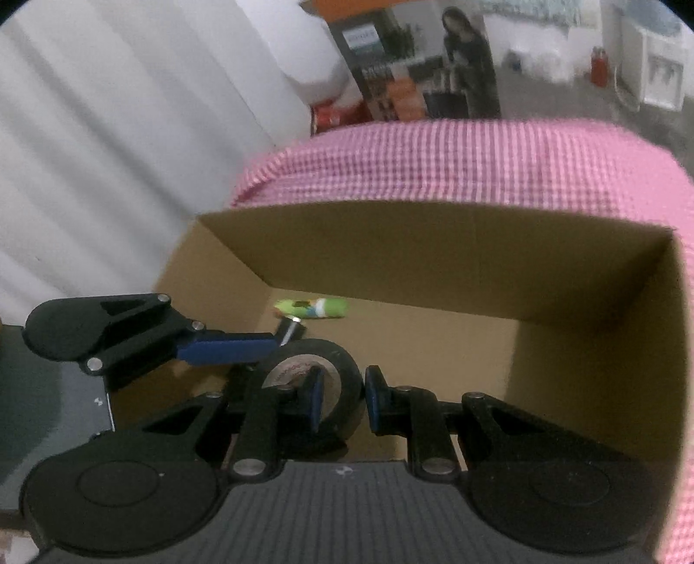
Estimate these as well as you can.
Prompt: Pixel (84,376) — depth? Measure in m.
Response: Approximately 0.096 meters

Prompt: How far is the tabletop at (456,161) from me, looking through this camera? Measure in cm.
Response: Approximately 26.7 centimeters

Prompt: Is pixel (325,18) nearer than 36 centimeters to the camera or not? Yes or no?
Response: No

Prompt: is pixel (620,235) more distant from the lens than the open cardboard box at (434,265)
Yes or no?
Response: No

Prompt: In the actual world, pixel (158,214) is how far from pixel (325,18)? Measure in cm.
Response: Approximately 85.4 centimeters

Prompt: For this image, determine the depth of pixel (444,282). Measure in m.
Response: Approximately 0.181 meters

